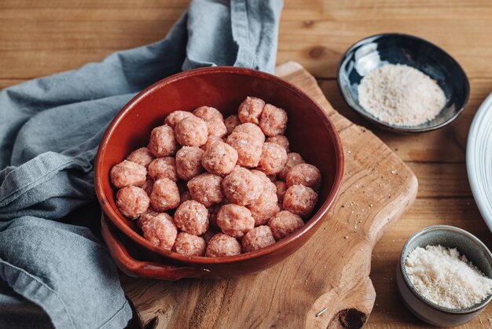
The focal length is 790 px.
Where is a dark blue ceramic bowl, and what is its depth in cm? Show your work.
Position in the image: (408, 57)
Opposite edges: (342, 58), (469, 91)
Apparent size = √((469 − 342)² + (91 − 58)²) = 131 px
True size ≈ 14.1 cm
Depth = focal length × true size ÷ apparent size = 790 × 14.1 ÷ 131 = 85.0 cm
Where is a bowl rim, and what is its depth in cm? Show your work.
Position in the image: (236, 257)
Opposite edges: (94, 182), (342, 156)
Apparent size = √((342 − 94)² + (182 − 156)²) = 249 px
True size ≈ 19.5 cm
Depth = focal length × true size ÷ apparent size = 790 × 19.5 ÷ 249 = 61.9 cm
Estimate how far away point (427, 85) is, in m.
0.826
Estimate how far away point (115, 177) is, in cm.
65.0
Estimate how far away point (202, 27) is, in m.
0.792
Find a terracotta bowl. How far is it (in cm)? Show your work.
Position in the image: (225, 100)
Opposite edges: (102, 208), (324, 114)
Apparent size = √((324 − 102)² + (208 − 114)²) = 241 px
True size ≈ 20.8 cm
Depth = focal length × true size ÷ apparent size = 790 × 20.8 ÷ 241 = 68.2 cm
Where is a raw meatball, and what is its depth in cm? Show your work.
Position in the image: (242, 186)
Opposite edges: (222, 184), (262, 189)
Apparent size = √((262 − 222)² + (189 − 184)²) = 40 px
True size ≈ 3.2 cm
Depth = focal length × true size ÷ apparent size = 790 × 3.2 ÷ 40 = 63.2 cm
